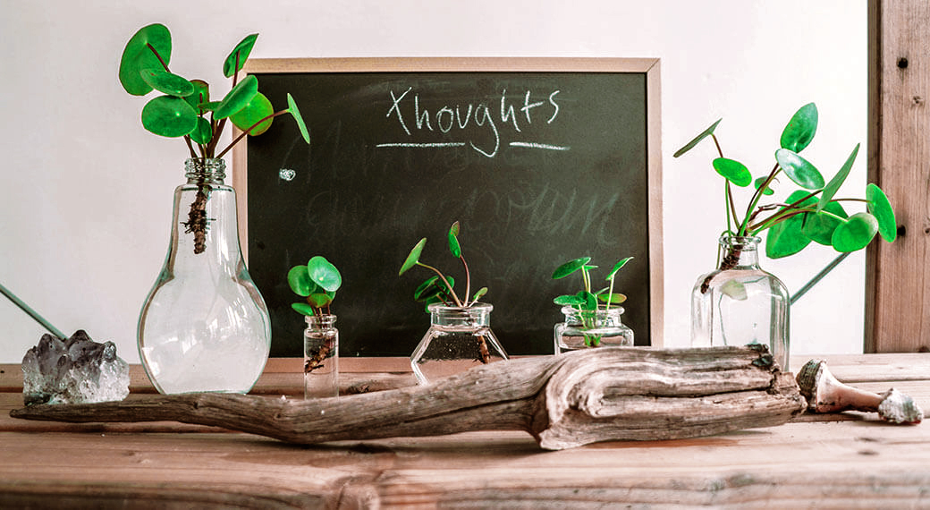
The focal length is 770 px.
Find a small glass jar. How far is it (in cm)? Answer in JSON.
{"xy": [740, 302], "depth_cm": 59.3}
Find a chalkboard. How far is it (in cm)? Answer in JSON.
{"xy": [449, 170], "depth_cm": 72.5}
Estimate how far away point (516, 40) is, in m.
0.797
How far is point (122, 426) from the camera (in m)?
0.505
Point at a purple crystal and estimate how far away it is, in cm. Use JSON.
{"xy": [73, 371], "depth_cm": 53.1}
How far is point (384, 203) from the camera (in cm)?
72.5
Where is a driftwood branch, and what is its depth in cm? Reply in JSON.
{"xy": [507, 403], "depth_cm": 44.6}
